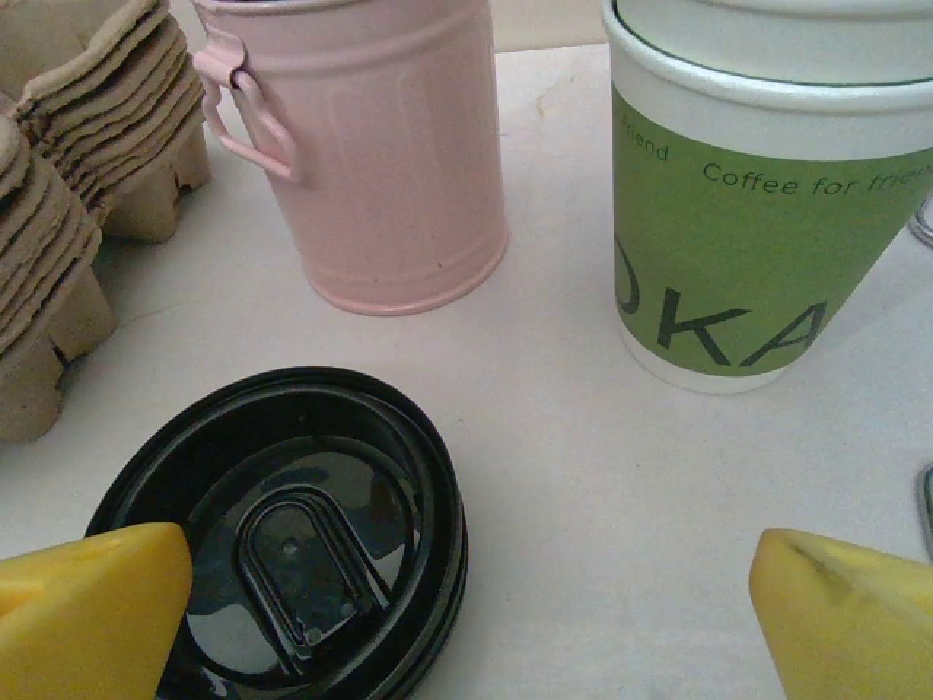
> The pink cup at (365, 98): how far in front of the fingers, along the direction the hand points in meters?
Along the gripper's pointing direction, the pink cup at (365, 98) lies ahead of the fingertips by 0.105 m.
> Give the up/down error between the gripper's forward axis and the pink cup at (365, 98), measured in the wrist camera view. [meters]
On the wrist cam picture, the pink cup at (365, 98) is away from where the fingers aim, vertically, by 0.063 m up.
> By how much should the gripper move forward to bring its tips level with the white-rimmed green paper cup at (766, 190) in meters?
Counting only the direction the gripper points, the white-rimmed green paper cup at (766, 190) is ahead of the jaw tips by 0.053 m.
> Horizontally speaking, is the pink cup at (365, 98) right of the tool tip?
no
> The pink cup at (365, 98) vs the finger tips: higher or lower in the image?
The pink cup at (365, 98) is higher in the image.
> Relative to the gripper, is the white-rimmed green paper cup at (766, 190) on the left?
no
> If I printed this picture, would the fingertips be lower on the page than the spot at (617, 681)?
No.
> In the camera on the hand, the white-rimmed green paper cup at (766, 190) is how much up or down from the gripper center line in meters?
In the end effector frame, the vertical misalignment between the approach axis and the white-rimmed green paper cup at (766, 190) is 0.049 m up.
